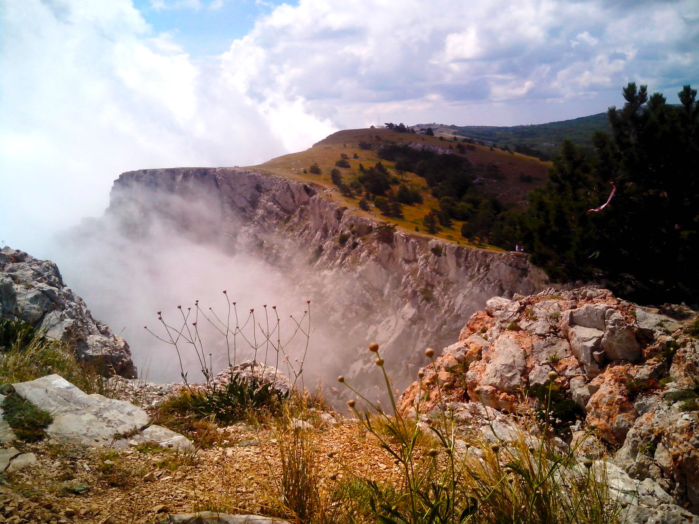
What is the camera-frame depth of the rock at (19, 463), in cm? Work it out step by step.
Opposite edges: (6, 469), (36, 459)
Actual size across the line of sight ≈ 23.3 cm
Size in the image = sqrt((36 - 6)^2 + (469 - 459)^2) = 32 px
Focal length ≈ 400 px
Depth = focal length * actual size / size in the image = 400 * 23.3 / 32 = 291.2 cm
